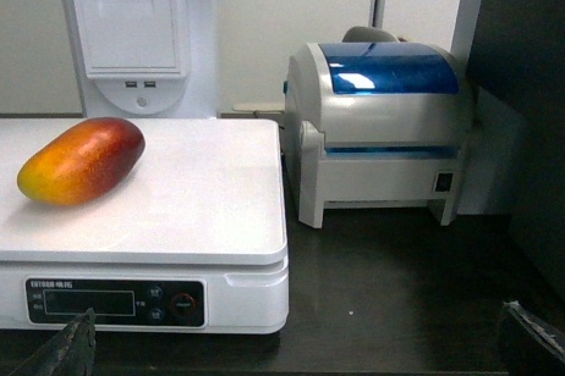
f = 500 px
Straight-line range from the fingertips to the blue lid at [394, 76]: 43.8 cm.
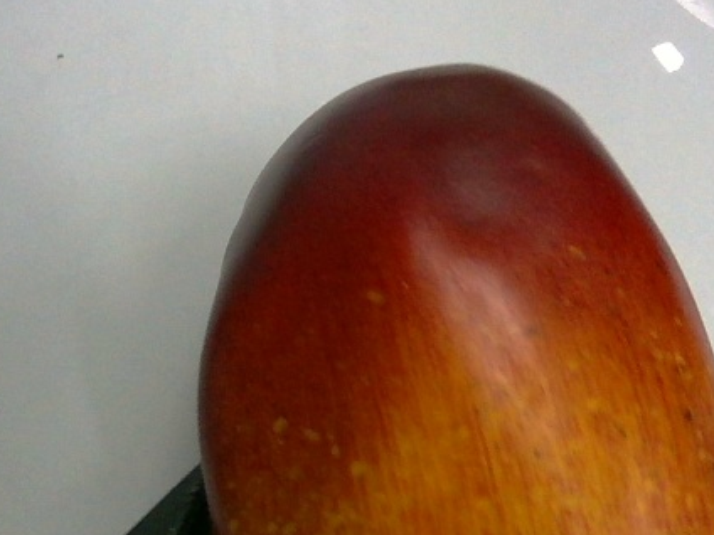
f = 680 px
Straight-line range from the fingertips to the glossy white platform at [9, 155]: 10.1 cm.
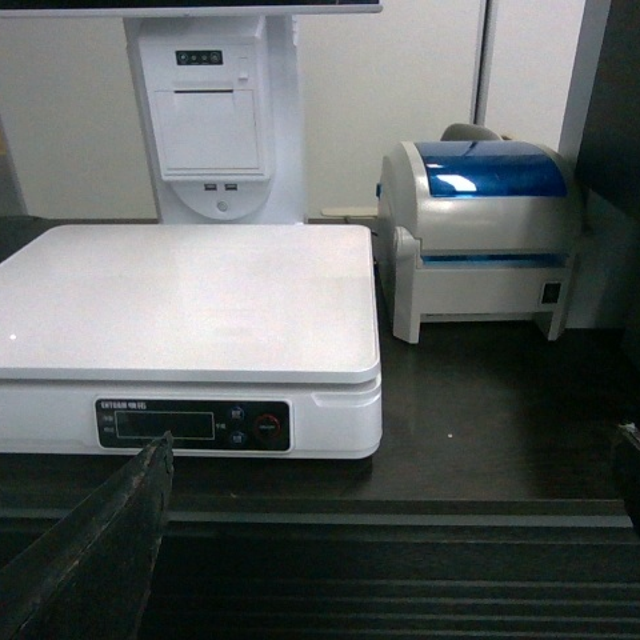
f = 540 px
Straight-line range from the fingertips to the grey label printer at [482, 235]: 41.9 cm.
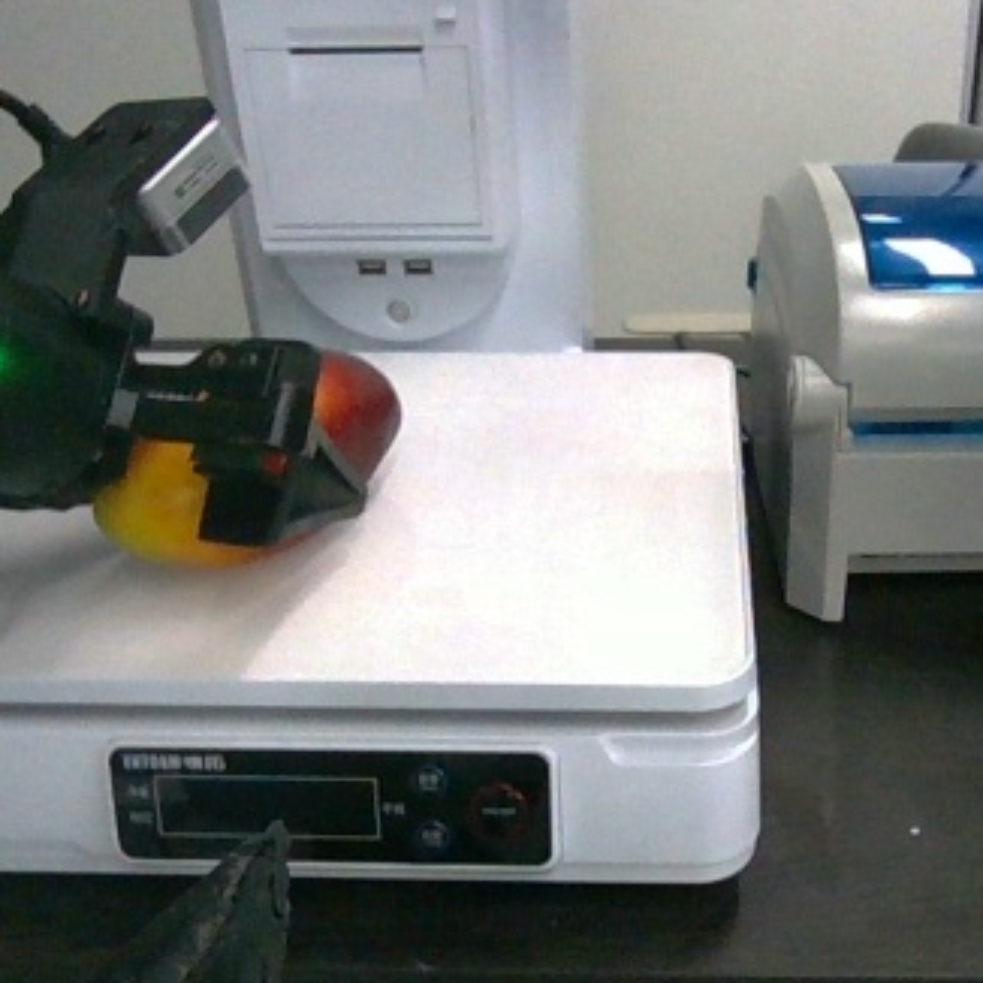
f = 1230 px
Straight-line range from the fingertips to the mango at [164, 505]: 31.5 cm.
